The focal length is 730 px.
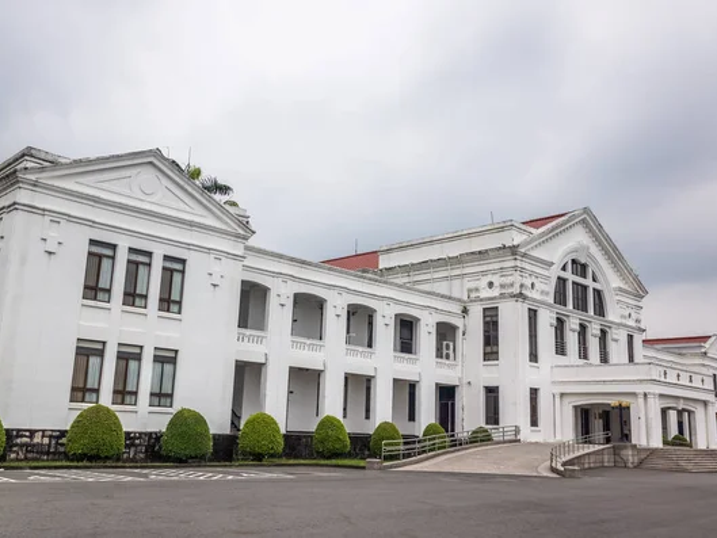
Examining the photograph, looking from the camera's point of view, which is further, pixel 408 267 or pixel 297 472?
pixel 408 267

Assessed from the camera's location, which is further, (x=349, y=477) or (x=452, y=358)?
(x=452, y=358)

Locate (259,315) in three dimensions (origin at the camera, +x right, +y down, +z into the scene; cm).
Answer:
(-418, 195, 3083)

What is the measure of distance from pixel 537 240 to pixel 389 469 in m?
16.7

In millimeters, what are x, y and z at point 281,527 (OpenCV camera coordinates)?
(-1098, 3676, 10383)

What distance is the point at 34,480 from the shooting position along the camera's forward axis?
1579 cm

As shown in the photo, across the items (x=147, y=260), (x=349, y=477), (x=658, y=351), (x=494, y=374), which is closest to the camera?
(x=349, y=477)

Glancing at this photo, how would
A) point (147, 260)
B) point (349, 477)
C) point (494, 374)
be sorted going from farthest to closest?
point (494, 374) → point (147, 260) → point (349, 477)

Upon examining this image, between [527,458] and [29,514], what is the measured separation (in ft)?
71.5

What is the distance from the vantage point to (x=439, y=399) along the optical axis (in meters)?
37.8

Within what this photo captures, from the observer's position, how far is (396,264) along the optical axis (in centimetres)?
4187

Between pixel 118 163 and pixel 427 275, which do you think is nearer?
pixel 118 163

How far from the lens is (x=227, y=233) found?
88.2ft

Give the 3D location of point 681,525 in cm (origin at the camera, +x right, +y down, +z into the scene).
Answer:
(555, 441, 1274)

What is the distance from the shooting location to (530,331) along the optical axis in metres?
36.7

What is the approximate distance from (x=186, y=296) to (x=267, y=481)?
30.6 feet

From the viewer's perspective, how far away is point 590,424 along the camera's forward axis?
127ft

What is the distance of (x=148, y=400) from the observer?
23753mm

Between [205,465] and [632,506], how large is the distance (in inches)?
520

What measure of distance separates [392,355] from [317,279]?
543 cm

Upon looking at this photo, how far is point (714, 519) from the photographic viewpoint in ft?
45.0

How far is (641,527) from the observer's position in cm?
1215

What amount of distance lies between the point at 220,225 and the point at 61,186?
5.95 meters
